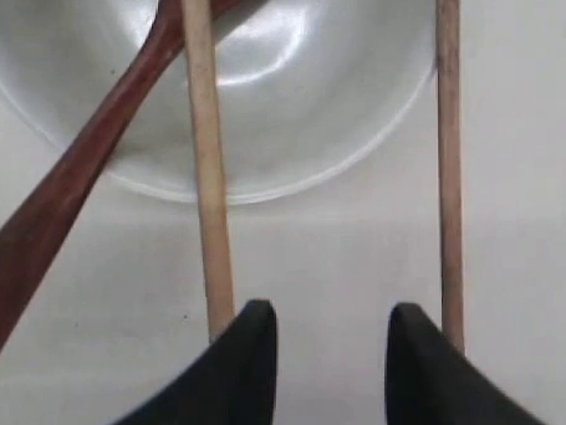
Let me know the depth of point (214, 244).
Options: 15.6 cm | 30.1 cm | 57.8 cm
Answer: 15.6 cm
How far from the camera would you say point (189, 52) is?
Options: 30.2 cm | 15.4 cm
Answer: 15.4 cm
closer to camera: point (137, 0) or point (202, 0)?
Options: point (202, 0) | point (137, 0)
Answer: point (202, 0)
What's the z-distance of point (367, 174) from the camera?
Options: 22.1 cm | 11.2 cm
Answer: 22.1 cm
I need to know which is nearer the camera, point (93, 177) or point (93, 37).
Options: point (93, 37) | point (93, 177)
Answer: point (93, 177)
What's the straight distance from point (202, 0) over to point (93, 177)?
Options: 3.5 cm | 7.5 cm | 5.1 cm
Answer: 5.1 cm
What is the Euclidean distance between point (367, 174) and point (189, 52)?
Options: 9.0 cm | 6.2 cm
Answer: 9.0 cm
